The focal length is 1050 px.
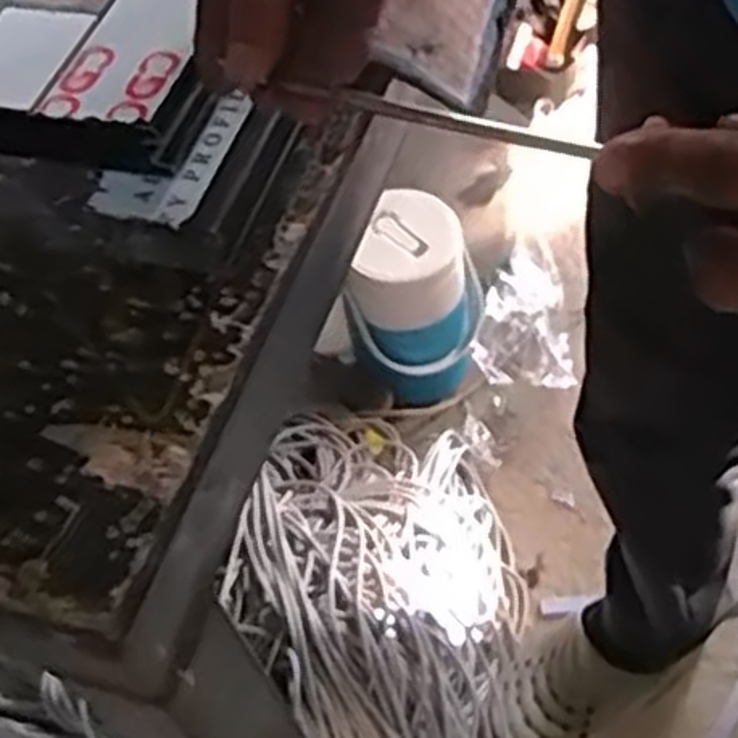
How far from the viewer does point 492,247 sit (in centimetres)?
141.4

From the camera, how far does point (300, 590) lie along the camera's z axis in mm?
963

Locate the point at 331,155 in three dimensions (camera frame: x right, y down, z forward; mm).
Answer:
(-16, -95, 470)

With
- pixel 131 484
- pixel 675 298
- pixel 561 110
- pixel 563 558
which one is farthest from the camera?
pixel 561 110

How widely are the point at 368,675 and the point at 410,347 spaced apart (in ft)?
1.282

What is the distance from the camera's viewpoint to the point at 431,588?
1029 mm

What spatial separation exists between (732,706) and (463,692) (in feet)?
0.888

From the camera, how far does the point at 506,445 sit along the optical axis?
4.032 feet

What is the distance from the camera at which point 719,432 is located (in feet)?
2.386

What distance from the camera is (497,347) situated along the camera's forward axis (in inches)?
50.87

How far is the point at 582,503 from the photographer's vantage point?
1176mm

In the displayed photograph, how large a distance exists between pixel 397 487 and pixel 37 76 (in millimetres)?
715

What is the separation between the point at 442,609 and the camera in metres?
1.027

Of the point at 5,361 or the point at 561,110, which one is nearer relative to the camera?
the point at 5,361

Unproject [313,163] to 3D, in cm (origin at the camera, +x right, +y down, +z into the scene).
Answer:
(-2.4, -9.1, 46.8)

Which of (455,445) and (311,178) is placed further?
(455,445)

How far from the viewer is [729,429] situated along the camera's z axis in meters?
0.727

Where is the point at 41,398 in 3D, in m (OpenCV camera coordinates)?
(-0.124, 0.011, 0.411)

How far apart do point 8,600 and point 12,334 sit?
0.114 metres

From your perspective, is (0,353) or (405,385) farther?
(405,385)

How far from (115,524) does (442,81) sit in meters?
0.268

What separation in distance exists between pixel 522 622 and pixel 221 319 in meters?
0.776

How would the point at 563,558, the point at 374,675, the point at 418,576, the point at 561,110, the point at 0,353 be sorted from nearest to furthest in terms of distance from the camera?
the point at 0,353 → the point at 374,675 → the point at 418,576 → the point at 563,558 → the point at 561,110
